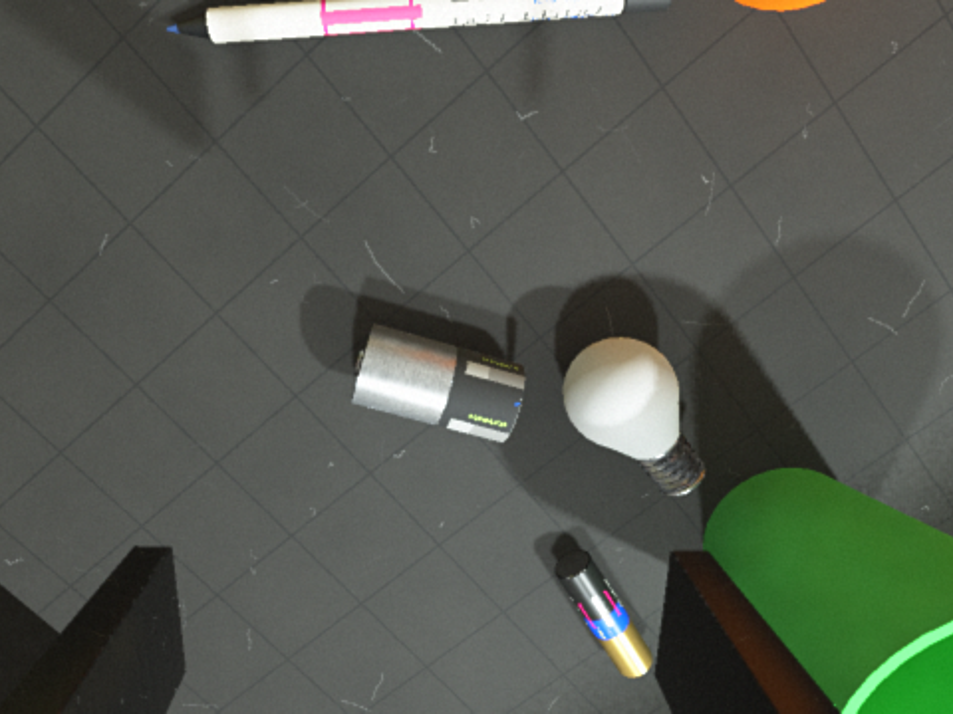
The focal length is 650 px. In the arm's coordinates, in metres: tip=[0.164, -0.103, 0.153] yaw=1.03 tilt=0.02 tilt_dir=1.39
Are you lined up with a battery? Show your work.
Battery: at (439, 383)
Spot straight below the gripper: (416, 398)
Offset right in the picture ≈ 0.008 m
Offset up in the picture ≈ 0.005 m
Picture right, in the arm's axes = (cos(yaw), sin(yaw)) = (cos(1.03), sin(1.03)) = (0.515, 0.857)
Picture up, in the arm's axes = (-sin(yaw), cos(yaw)) = (-0.857, 0.515)
Move = offset right * picture right + offset up * picture up = 0.008 * (0.515, 0.857) + 0.005 * (-0.857, 0.515) = (0.000, 0.009) m
Target = tip + move = (0.164, -0.103) + (0.000, 0.009) = (0.164, -0.094) m
Length of the move = sqrt(0.000^2 + 0.009^2) = 0.009 m
Lined up (within 0.02 m)? 0.009 < 0.02, so yes
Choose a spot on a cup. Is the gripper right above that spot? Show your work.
Cup: at (886, 601)
Spot straight below the gripper: (416, 398)
Offset right in the picture ≈ 0.111 m
Offset up in the picture ≈ -0.032 m
Picture right, in the arm's axes = (cos(yaw), sin(yaw)) = (cos(1.03), sin(1.03)) = (0.515, 0.857)
Picture up, in the arm's axes = (-sin(yaw), cos(yaw)) = (-0.857, 0.515)
Move = offset right * picture right + offset up * picture up = 0.111 * (0.515, 0.857) + (-0.032) * (-0.857, 0.515) = (0.085, 0.079) m
Target = tip + move = (0.164, -0.103) + (0.085, 0.079) = (0.249, -0.024) m
Length of the move = sqrt(0.085^2 + 0.079^2) = 0.116 m
Lined up (within 0.02 m)? 0.116 >= 0.02, so no
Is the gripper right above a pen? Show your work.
Pen: at (388, 16)
Spot straight below the gripper: (416, 398)
Offset right in the picture ≈ -0.008 m
Offset up in the picture ≈ 0.107 m
Picture right, in the arm's axes = (cos(yaw), sin(yaw)) = (cos(1.03), sin(1.03)) = (0.515, 0.857)
Picture up, in the arm's axes = (-sin(yaw), cos(yaw)) = (-0.857, 0.515)
Move = offset right * picture right + offset up * picture up = -0.008 * (0.515, 0.857) + 0.107 * (-0.857, 0.515) = (-0.096, 0.048) m
Target = tip + move = (0.164, -0.103) + (-0.096, 0.048) = (0.068, -0.055) m
Length of the move = sqrt((-0.096)^2 + 0.048^2) = 0.107 m
Lined up (within 0.02 m)? 0.107 >= 0.02, so no
